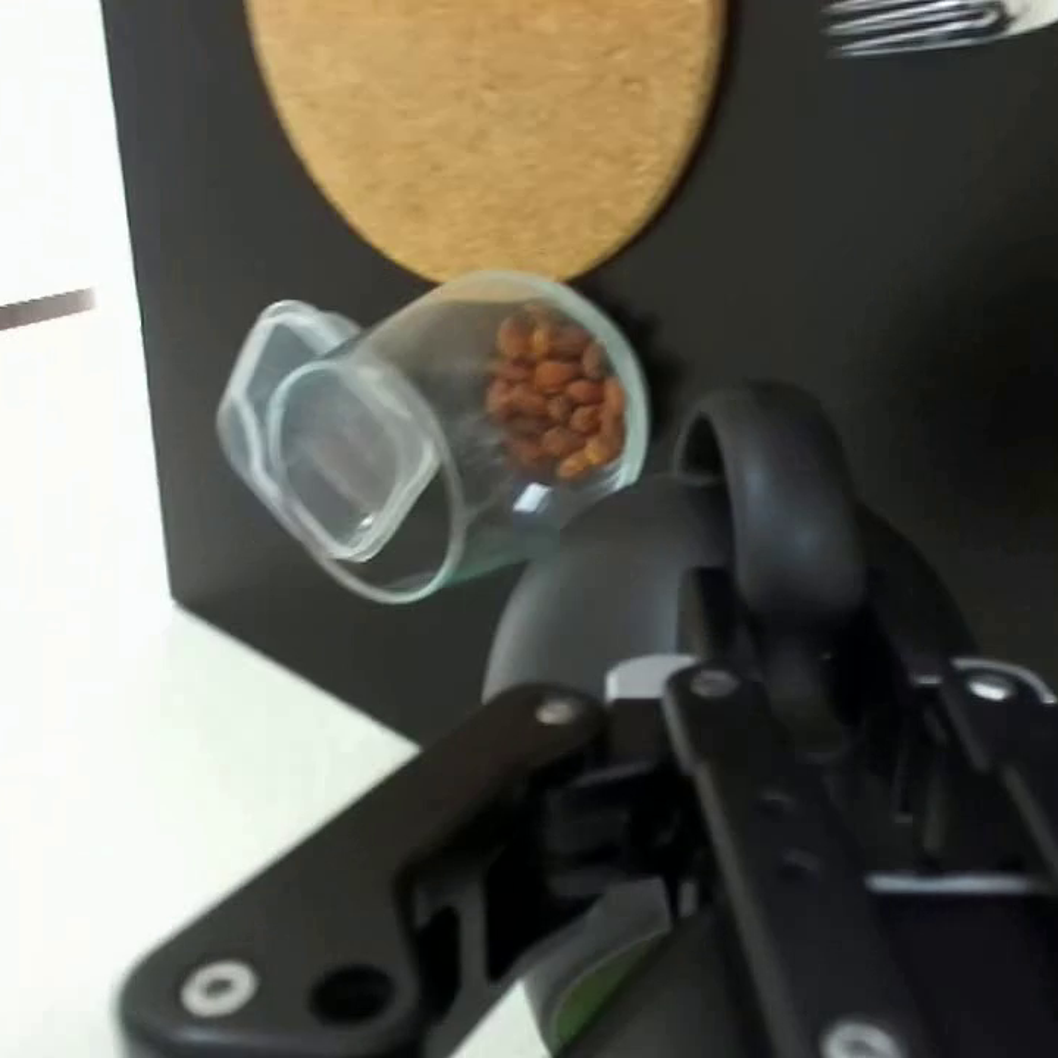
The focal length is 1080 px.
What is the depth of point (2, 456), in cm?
74.0
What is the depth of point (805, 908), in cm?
8.4
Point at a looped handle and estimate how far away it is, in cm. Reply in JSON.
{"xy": [763, 445], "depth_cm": 15.8}
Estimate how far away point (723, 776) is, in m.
0.10
